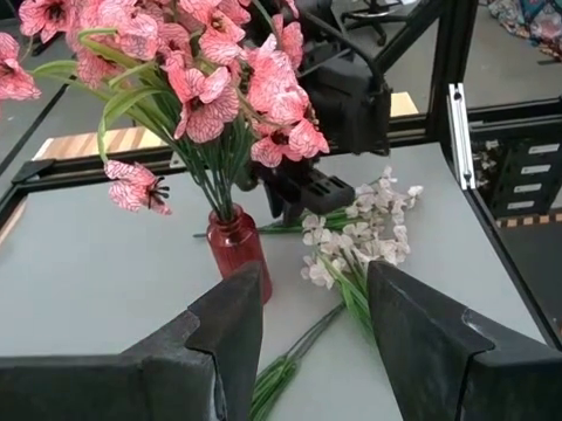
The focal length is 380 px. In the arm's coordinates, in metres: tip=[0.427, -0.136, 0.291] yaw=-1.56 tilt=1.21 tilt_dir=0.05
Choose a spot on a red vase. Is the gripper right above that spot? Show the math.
Red vase: at (233, 237)
Where the gripper would land: below the picture
Gap right in the picture ≈ -0.075 m
Gap up in the picture ≈ 0.198 m
Picture right, in the arm's axes = (cos(yaw), sin(yaw)) = (cos(-1.56), sin(-1.56)) = (0.011, -1.000)
Picture up, in the arm's axes = (-sin(yaw), cos(yaw)) = (1.000, 0.011)
Move = gap right × picture right + gap up × picture up = -0.075 × (0.011, -1.000) + 0.198 × (1.000, 0.011) = (0.197, 0.077) m
Target = tip + move = (0.427, -0.136) + (0.197, 0.077) = (0.624, -0.059) m
Distance to move = √(0.197² + 0.077²) = 0.212 m
Lined up (within 0.02 m)? 0.212 ≥ 0.02, so no
